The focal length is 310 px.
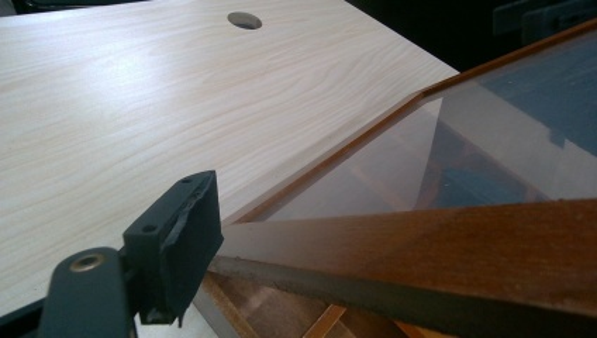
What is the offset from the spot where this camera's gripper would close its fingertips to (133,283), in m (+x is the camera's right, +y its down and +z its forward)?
(-0.046, 0.018, -0.047)

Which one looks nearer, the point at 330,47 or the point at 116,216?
the point at 116,216

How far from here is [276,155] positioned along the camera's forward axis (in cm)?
28.6

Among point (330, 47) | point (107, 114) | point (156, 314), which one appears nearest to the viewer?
point (156, 314)

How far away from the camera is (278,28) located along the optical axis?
1.458ft

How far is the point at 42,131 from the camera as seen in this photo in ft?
0.785

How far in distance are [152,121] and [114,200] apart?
8.6 cm

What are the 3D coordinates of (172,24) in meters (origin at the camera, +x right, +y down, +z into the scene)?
(-0.157, -0.181, 0.381)

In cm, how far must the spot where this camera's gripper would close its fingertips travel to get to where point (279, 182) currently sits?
15.7

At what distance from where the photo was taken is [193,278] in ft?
0.257

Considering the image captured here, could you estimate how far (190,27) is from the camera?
15.23 inches

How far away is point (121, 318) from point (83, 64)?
33.2cm

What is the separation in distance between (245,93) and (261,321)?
0.753ft

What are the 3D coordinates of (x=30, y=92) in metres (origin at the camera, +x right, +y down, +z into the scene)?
(-0.230, -0.066, 0.260)

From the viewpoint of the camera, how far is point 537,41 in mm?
234

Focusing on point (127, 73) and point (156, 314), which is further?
point (127, 73)

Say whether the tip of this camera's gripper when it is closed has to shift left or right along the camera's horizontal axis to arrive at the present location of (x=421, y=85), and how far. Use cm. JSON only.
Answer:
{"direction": "right", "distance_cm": 17.2}

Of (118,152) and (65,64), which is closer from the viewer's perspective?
(118,152)

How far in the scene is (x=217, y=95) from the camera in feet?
1.047

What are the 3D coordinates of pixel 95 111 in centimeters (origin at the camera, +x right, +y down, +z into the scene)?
(-17.6, -4.9, 26.4)

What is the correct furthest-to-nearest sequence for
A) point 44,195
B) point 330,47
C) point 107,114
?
point 330,47 > point 107,114 > point 44,195

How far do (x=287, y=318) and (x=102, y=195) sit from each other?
0.158 meters

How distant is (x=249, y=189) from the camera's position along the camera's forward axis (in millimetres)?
255

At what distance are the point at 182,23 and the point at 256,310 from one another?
1.180ft

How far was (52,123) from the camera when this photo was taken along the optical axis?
9.70 inches

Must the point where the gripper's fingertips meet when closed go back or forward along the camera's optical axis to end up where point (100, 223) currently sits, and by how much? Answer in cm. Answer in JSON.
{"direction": "forward", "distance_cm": 9.4}

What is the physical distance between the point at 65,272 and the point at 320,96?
328 millimetres
